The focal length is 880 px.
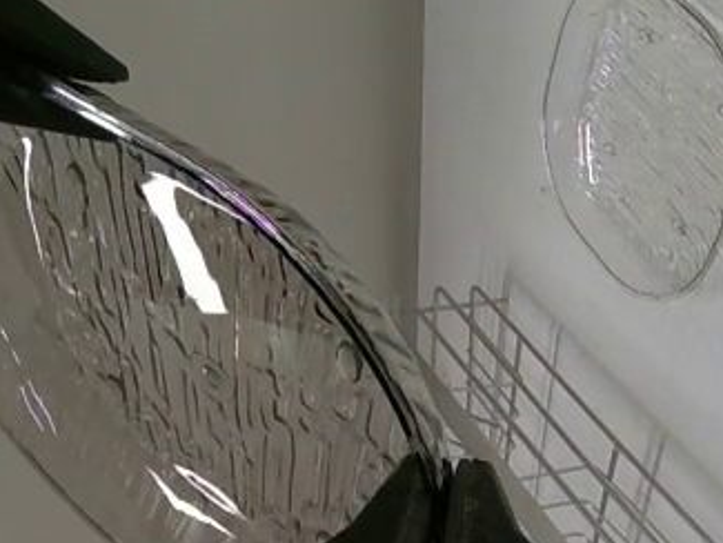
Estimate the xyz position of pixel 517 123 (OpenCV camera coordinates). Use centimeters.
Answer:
(9.7, -9.0, 54.3)

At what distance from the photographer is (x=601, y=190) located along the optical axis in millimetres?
473

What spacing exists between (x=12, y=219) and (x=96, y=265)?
20mm

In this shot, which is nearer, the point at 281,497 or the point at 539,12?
the point at 281,497

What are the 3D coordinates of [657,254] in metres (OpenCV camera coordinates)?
(0.152, -0.009, 0.438)

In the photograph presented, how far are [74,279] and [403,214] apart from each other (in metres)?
0.56

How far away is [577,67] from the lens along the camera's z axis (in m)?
0.47

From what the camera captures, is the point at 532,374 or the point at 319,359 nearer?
the point at 319,359

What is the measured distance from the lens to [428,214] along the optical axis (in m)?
0.71

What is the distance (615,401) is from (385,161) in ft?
0.95

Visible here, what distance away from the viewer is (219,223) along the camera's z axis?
153 mm

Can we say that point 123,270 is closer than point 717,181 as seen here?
Yes

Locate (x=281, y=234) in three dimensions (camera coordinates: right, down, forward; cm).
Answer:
(-1.2, -0.5, 13.9)

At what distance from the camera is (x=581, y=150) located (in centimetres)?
48.4

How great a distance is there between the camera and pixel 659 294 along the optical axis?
1.451 feet

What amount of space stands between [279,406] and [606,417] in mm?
390

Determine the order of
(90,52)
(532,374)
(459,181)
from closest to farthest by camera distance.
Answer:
(90,52)
(532,374)
(459,181)

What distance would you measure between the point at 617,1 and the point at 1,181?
333mm

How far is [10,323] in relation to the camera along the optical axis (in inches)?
8.23

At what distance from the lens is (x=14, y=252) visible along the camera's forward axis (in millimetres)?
195

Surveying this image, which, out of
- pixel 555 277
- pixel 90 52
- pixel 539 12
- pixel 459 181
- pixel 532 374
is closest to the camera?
pixel 90 52

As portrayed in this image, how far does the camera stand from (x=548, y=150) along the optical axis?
1.690 feet

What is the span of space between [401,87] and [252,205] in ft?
1.81
